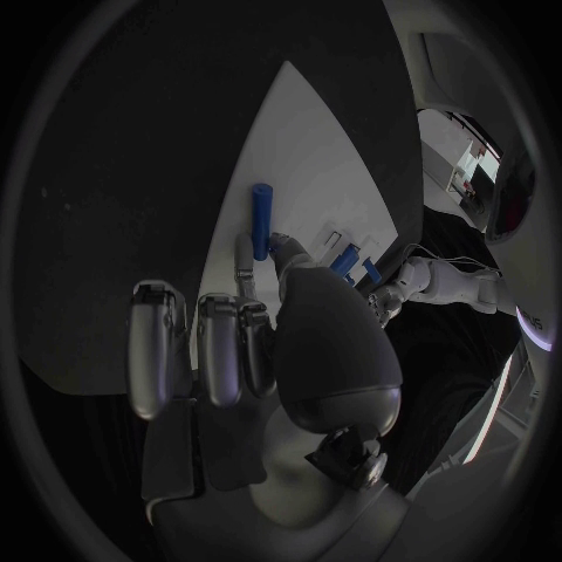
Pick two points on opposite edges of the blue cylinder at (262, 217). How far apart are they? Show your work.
Actual size ≈ 5.5 cm
Edge pixels: (262, 184), (262, 260)
Size in the image = 260 - 184 = 76 px
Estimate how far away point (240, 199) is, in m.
0.106
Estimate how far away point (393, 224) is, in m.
0.264
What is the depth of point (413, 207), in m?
0.264
